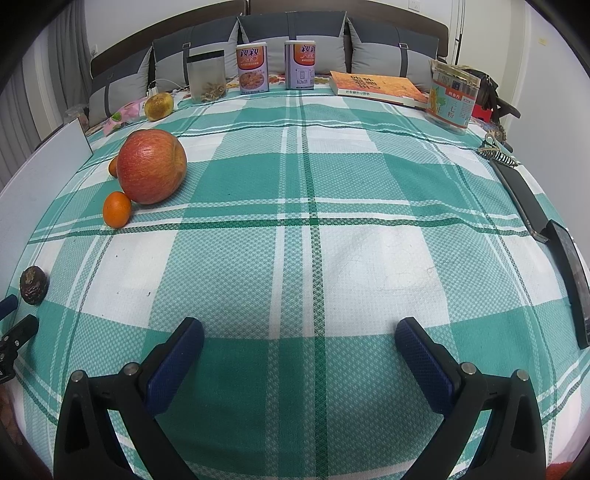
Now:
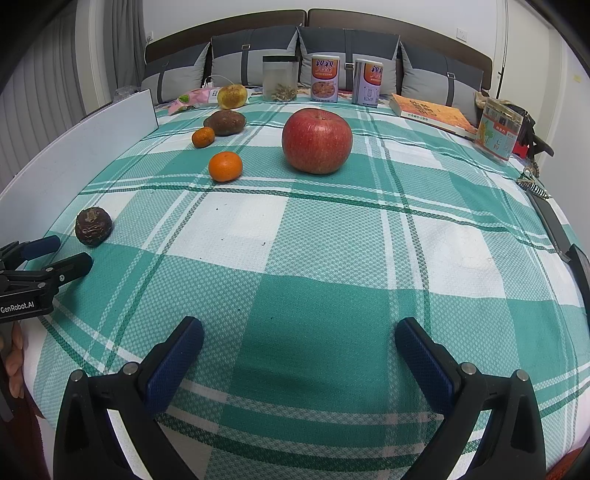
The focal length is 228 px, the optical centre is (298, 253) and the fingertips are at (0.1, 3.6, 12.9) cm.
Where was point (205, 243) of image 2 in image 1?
[106, 298]
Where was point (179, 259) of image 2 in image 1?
[89, 317]
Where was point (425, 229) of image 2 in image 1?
[334, 245]
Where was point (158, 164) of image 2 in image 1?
[83, 203]
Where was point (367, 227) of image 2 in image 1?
[255, 256]
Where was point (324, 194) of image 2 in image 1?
[214, 218]
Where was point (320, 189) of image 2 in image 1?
[212, 212]
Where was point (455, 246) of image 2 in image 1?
[377, 262]
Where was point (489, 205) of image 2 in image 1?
[437, 189]
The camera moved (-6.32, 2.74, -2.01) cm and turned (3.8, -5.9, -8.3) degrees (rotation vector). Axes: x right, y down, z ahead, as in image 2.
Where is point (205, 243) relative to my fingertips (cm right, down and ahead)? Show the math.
In image 1: (106, 298)
Lens distortion: too large to triangulate
Depth ≈ 14.8 cm
Right of the camera ≈ -6.4 cm
Down from the camera ≈ -0.7 cm
From the fingertips = (right, down, depth) − fingertips = (-6.4, -0.7, 14.8) − (0.1, 3.6, 12.9) = (-6.5, -4.3, 1.9) cm
Would closing now pinch that exact spot? no
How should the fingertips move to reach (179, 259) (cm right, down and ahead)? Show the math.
In image 1: (89, 317)
Lens distortion: too large to triangulate
Depth ≈ 13.8 cm
Right of the camera ≈ -8.0 cm
Down from the camera ≈ 0.4 cm
From the fingertips = (right, down, depth) − fingertips = (-8.0, 0.4, 13.8) − (0.1, 3.6, 12.9) = (-8.1, -3.2, 0.9) cm
Would closing now pinch that exact spot? no
